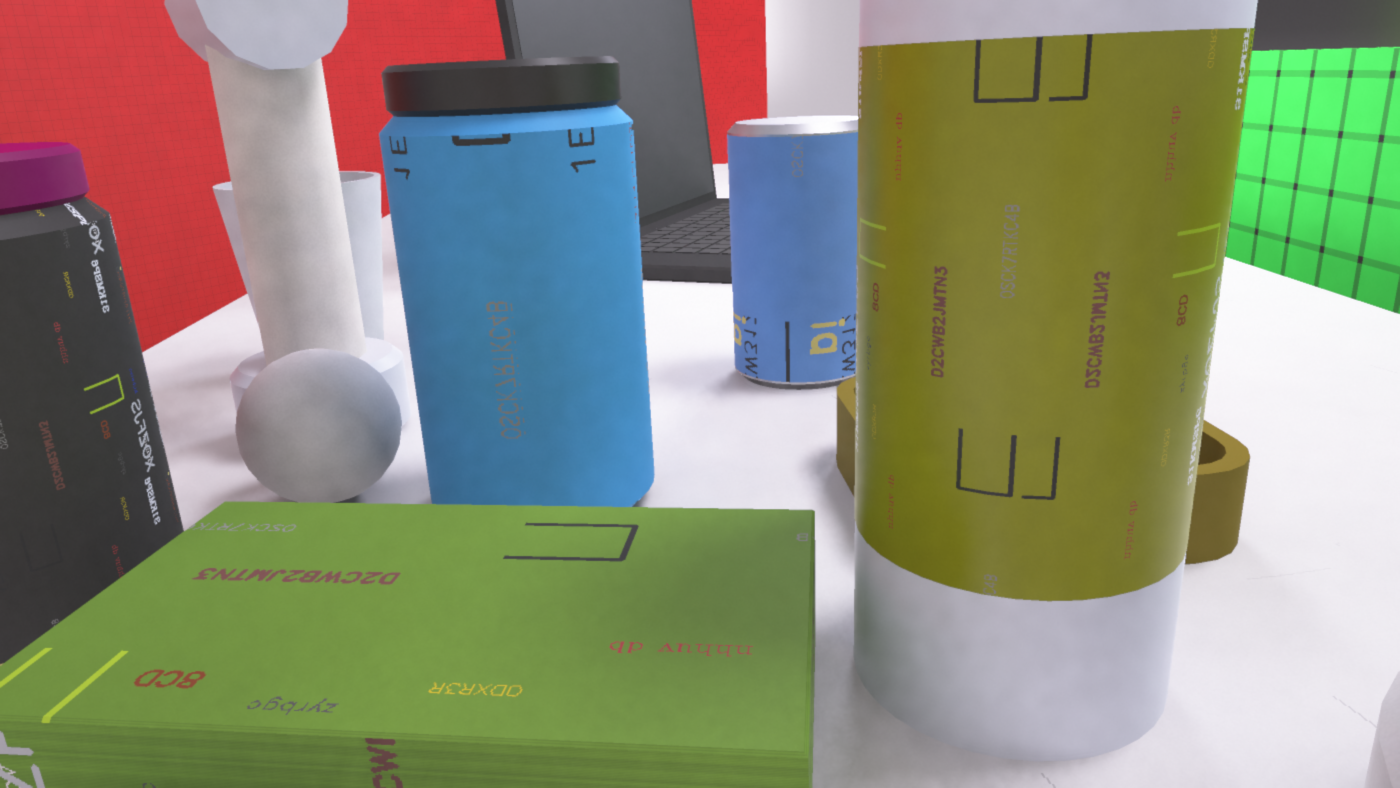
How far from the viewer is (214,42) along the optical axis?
35.9 centimetres

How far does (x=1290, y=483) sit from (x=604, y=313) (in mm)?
247

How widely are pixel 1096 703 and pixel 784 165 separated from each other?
27.8 centimetres

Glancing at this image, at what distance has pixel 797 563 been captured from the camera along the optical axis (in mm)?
230

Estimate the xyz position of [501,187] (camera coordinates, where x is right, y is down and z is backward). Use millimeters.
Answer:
(-58, -60, -284)

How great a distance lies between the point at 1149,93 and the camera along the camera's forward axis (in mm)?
170

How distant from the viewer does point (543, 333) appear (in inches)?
11.79

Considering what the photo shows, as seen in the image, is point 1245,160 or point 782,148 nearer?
point 782,148

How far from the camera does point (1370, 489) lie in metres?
0.336

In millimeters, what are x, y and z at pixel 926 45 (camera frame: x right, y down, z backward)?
(42, -64, -180)

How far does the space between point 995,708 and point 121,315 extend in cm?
25.4

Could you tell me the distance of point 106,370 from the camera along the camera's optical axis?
268 millimetres

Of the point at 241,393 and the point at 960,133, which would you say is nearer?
the point at 960,133

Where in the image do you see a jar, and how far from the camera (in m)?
(521,279), 0.293 m

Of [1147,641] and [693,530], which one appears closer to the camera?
[1147,641]

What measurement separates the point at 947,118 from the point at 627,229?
0.491 feet

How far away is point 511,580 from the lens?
228mm

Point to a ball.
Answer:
[318, 426]

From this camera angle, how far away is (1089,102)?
17.0cm
